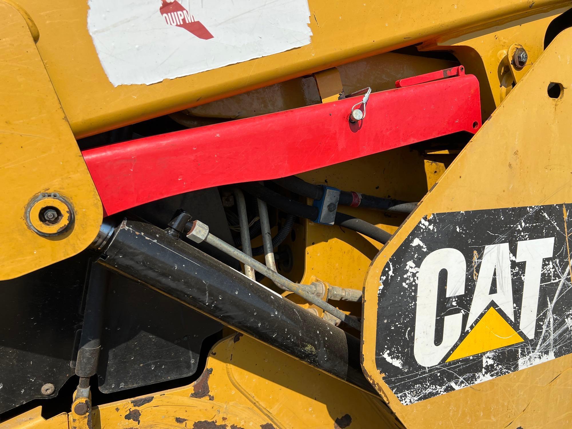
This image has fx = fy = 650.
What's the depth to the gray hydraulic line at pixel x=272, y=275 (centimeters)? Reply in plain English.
121.5 cm or so.

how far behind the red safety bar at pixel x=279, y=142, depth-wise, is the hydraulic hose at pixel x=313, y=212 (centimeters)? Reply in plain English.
The hydraulic hose at pixel x=313, y=212 is 22.8 cm farther back.

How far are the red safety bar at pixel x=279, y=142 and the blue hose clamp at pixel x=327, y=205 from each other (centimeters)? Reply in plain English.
~26.8 cm

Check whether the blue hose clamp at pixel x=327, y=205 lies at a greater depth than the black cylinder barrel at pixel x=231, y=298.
yes

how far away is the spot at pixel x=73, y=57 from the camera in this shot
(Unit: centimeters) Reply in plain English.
96.7 cm.

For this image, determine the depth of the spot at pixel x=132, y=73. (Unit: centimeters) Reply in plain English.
It's roughly 99.4 cm from the lens.

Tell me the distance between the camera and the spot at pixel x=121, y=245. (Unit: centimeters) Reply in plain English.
The depth is 104.8 cm.

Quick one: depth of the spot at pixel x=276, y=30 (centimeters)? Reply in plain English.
The depth is 105.9 cm.

